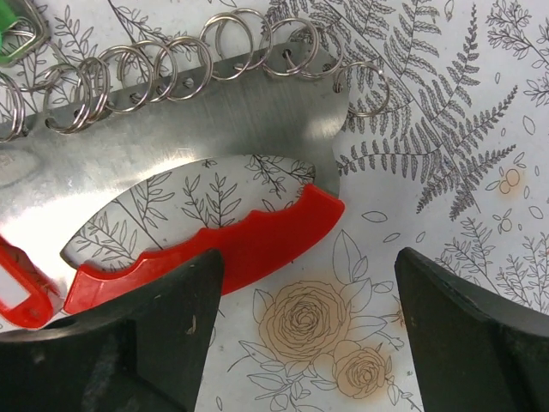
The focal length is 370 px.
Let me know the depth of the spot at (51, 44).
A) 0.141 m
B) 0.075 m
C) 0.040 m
A
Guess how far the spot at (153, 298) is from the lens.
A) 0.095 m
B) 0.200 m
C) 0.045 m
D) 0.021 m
A
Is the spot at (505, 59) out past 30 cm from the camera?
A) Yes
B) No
B
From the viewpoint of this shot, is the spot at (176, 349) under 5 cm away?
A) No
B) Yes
A
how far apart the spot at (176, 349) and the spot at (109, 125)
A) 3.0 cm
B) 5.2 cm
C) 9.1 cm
C
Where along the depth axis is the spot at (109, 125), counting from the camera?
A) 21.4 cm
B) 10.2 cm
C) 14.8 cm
C
